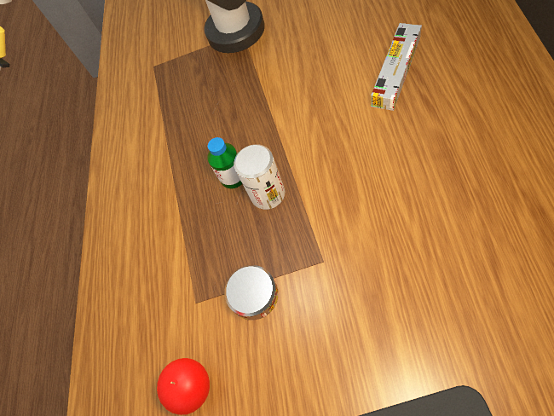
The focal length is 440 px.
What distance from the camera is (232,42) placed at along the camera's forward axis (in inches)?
38.50

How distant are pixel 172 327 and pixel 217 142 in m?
0.327

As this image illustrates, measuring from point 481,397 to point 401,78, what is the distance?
55.2cm

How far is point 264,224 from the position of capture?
79.4 cm

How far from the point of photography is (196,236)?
80.9 centimetres

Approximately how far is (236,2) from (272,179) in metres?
0.433

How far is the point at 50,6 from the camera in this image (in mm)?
2064

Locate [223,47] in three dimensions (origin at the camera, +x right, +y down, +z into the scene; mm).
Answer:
(-123, -370, 992)

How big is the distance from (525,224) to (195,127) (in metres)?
0.637

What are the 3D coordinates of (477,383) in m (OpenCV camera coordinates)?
(0.276, 0.241, 0.625)

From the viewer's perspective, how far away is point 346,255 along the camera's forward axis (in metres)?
0.742

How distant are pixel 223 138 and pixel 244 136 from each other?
0.145ft

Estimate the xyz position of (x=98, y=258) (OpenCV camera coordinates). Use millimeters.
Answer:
(-345, 98, 830)

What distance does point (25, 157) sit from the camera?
2.317 metres

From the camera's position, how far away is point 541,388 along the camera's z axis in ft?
2.000

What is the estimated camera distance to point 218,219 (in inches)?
32.15

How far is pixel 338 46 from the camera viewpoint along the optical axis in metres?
0.956

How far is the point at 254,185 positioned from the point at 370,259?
0.226m
